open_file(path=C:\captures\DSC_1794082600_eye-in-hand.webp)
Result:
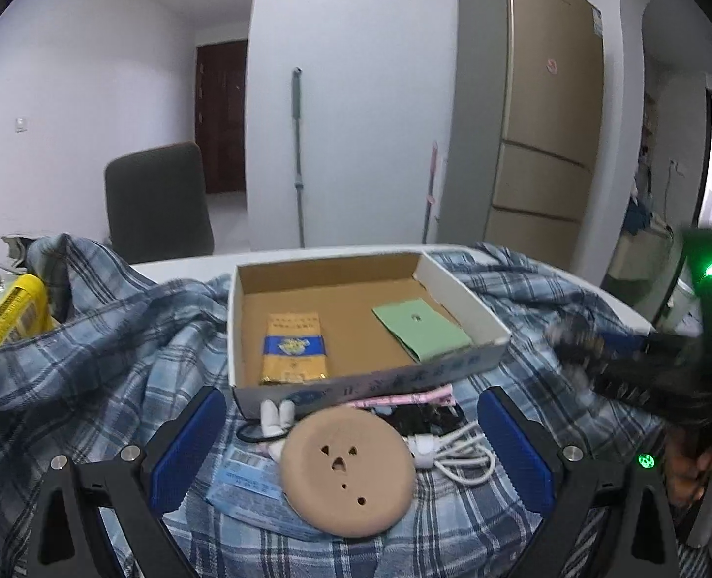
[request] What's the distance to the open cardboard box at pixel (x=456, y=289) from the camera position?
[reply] 33.2 centimetres.
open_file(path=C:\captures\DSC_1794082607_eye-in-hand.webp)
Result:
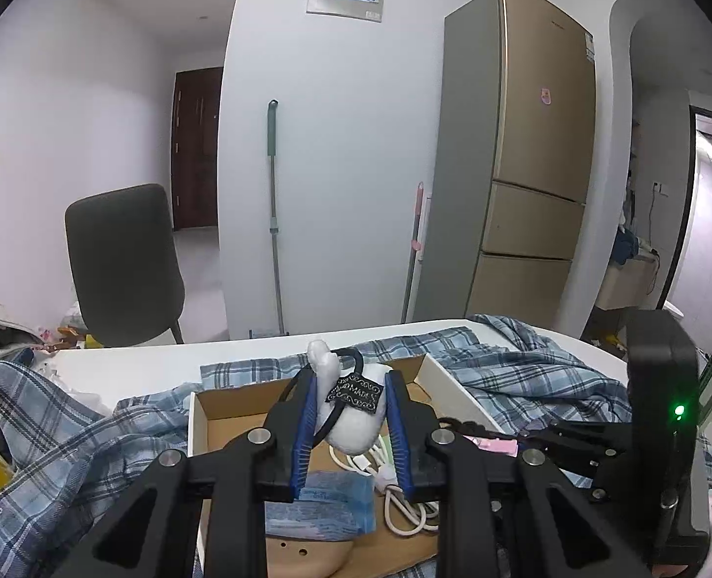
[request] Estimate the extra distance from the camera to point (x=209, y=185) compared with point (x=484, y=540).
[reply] 330.5 centimetres.
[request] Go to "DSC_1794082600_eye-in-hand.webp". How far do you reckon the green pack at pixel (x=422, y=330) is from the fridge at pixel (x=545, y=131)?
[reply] 102.5 centimetres.
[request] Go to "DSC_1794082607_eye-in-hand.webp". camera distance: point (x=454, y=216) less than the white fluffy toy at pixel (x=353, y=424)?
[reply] No.
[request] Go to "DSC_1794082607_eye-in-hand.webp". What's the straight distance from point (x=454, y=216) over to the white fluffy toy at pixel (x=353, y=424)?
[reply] 115.4 centimetres.
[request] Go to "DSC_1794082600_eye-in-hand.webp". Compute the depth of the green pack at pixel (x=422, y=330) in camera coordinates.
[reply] 30.2 centimetres.
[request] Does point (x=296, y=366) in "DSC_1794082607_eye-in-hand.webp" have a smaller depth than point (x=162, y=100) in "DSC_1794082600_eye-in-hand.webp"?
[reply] Yes.
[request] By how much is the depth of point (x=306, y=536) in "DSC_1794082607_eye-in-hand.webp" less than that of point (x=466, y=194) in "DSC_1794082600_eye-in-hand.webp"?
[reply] 106.3 centimetres.
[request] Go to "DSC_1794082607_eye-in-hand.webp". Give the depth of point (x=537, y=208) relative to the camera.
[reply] 91.6 centimetres.
